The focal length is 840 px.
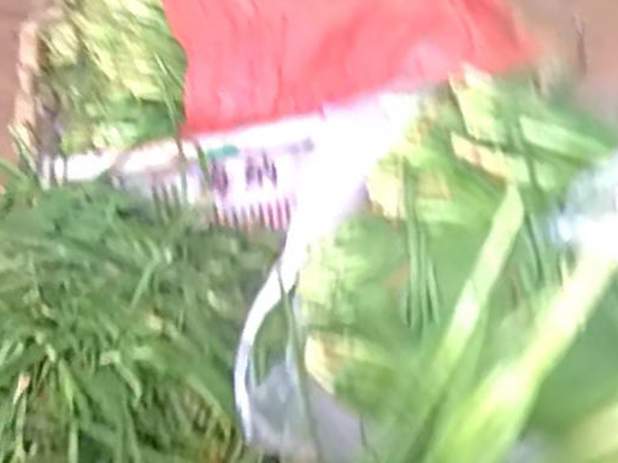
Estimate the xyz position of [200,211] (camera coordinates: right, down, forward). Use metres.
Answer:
(-0.128, -0.023, 1.002)

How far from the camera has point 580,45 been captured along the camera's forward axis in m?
0.990

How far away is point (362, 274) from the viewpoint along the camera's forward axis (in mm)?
653

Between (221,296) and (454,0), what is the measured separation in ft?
1.785

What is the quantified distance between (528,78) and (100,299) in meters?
0.495

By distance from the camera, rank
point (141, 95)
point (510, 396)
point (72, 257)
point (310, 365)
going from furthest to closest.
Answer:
point (141, 95) → point (72, 257) → point (310, 365) → point (510, 396)

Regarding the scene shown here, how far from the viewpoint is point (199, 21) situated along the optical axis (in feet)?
3.327

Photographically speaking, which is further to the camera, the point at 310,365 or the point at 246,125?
the point at 246,125

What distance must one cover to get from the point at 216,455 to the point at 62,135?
1.273ft

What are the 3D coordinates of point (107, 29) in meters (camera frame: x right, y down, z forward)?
(-0.246, -0.247, 1.042)

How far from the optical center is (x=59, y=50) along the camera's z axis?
1.178m

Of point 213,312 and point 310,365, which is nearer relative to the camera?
point 310,365

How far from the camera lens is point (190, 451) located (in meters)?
0.859

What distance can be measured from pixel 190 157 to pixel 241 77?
0.106m

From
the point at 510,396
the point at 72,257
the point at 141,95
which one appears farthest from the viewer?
the point at 141,95

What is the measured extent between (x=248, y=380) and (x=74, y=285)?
0.306 metres

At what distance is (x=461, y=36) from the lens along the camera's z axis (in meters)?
1.115

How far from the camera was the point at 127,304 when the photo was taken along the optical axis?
90.8 centimetres

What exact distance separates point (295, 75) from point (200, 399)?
1.257 feet

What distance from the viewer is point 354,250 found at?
2.165ft

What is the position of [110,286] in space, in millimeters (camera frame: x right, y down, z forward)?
(-212, 59, 903)

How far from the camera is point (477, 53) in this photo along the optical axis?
1107mm

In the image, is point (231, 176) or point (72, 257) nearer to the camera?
point (72, 257)
